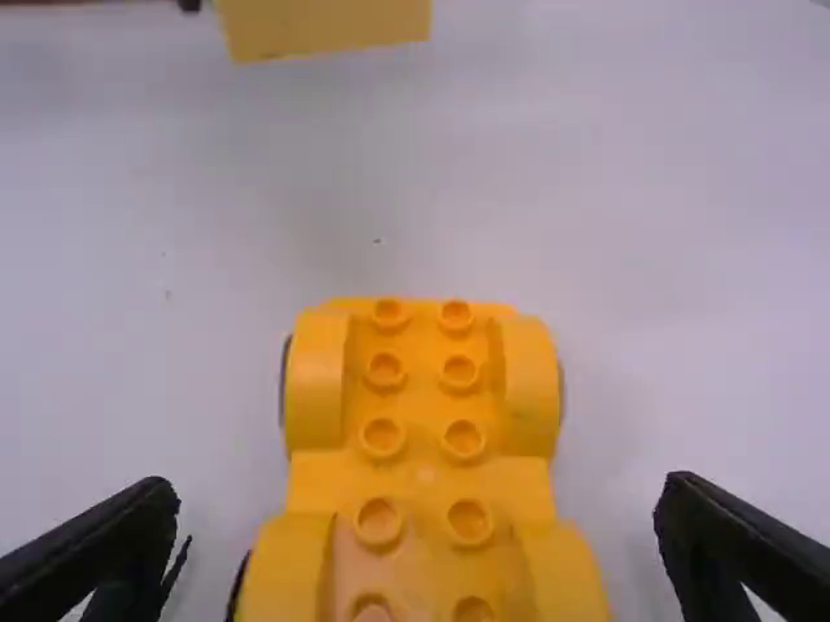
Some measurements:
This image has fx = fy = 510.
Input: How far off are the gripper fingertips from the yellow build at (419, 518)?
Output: About 0.2 in
